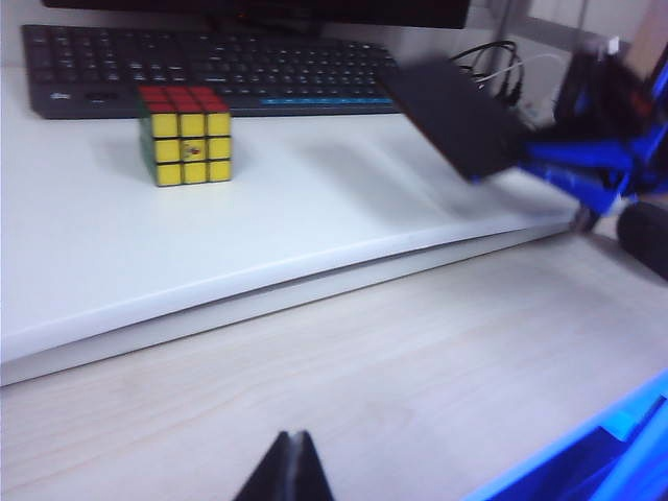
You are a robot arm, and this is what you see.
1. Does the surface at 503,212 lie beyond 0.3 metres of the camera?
Yes.
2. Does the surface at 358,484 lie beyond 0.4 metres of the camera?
No.
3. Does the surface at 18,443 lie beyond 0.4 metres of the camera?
No.
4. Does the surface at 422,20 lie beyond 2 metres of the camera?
No.
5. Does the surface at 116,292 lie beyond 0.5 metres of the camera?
No.
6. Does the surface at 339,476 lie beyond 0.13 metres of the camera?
Yes.
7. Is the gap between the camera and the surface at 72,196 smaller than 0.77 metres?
Yes.
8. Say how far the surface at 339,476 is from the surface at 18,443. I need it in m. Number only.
0.160
